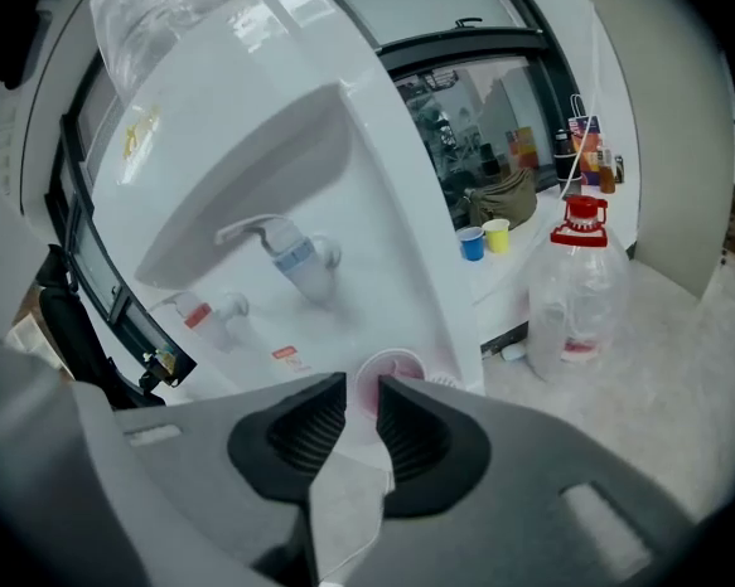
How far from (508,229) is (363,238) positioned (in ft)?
1.995

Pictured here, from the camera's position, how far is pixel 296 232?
101mm

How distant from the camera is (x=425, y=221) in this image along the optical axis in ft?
0.368

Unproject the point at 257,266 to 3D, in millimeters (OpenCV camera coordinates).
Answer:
(-95, -23, 150)

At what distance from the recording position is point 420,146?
8.9cm

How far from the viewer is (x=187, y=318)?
118mm

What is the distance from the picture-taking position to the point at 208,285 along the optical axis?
0.514ft

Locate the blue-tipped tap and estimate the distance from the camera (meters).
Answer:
(288, 257), 0.097 meters

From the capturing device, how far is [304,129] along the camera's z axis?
8.3 cm

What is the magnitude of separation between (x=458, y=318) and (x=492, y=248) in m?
0.467

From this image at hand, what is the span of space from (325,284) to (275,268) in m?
0.065

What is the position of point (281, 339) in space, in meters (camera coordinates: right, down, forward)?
(-0.094, 0.052, 0.197)

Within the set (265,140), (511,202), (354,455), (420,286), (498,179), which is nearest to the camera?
(265,140)

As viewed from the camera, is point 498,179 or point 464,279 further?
point 498,179

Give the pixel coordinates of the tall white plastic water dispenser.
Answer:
[265, 129]

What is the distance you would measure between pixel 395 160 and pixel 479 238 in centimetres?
48.5

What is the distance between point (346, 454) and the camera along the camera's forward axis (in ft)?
1.027

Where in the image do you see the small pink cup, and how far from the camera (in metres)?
[371, 377], 0.199 metres

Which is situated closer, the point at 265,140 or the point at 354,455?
the point at 265,140

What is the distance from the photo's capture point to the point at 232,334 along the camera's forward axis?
19.1 cm
